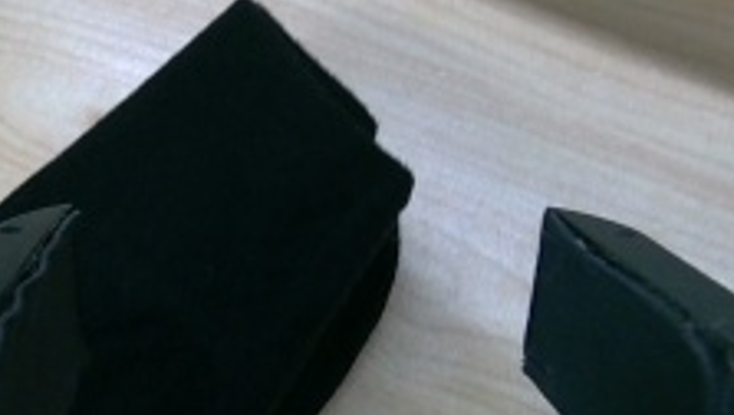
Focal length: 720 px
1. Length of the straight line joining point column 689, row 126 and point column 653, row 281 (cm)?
I get 9.6cm.
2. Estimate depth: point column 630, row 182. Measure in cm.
I'd say 16.6cm.
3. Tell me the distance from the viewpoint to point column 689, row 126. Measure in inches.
Close to 6.6in.
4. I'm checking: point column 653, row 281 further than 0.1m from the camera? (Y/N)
N
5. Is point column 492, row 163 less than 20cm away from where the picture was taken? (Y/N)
Y
